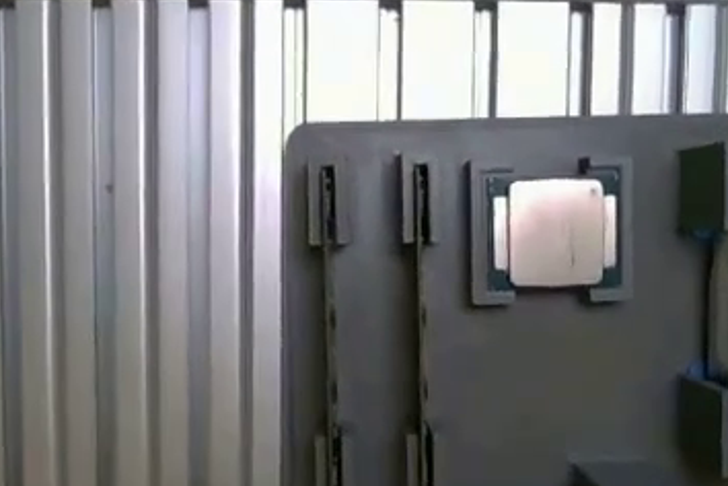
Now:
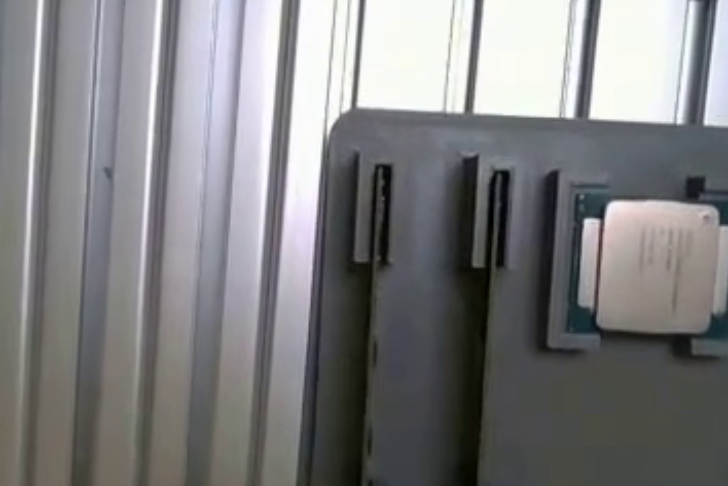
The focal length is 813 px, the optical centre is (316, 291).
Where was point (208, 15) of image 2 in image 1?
[181, 56]
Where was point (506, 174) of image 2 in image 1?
[424, 167]
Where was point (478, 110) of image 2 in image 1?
[404, 114]
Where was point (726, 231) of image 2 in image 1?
[610, 200]
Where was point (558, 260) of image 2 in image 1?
[475, 232]
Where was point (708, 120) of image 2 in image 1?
[594, 108]
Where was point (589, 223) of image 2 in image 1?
[498, 201]
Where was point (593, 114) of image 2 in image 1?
[498, 111]
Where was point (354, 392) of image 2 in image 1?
[322, 353]
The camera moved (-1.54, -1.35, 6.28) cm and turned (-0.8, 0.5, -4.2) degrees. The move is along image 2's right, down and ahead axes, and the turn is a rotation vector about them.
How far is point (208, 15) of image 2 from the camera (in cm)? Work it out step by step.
Same point in image 1: (181, 56)
Lens distortion: small
With the camera's turn undone = (181, 56) rotated by (0.8, -0.5, 4.2) degrees = (191, 34)
Disparity in y = 34 − 15 = 19 px
Pixels from centre = 34 − 291 = -257 px
Depth = (focal length × move down − pixels from centre × move ahead) ÷ disparity = (813 × (-1.35) − (-257) × 6.28) ÷ 19 = (-1097.55 − (-1613.96)) ÷ 19 = 516.41 ÷ 19 = 27.2 cm
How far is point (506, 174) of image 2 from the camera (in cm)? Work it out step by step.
Same point in image 1: (424, 167)
Lens distortion: small
With the camera's turn undone = (424, 167) rotated by (0.8, -0.5, 4.2) degrees = (426, 164)
Disparity in x = 426 − 506 = -80 px
Pixels from centre = 426 − 316 = 110 px
Depth = (focal length × move right − pixels from centre × move ahead) ÷ disparity = (813 × (-1.54) − 110 × 6.28) ÷ (-80) = (-1252.02 − 690.8) ÷ (-80) = -1942.82 ÷ (-80) = 24.3 cm
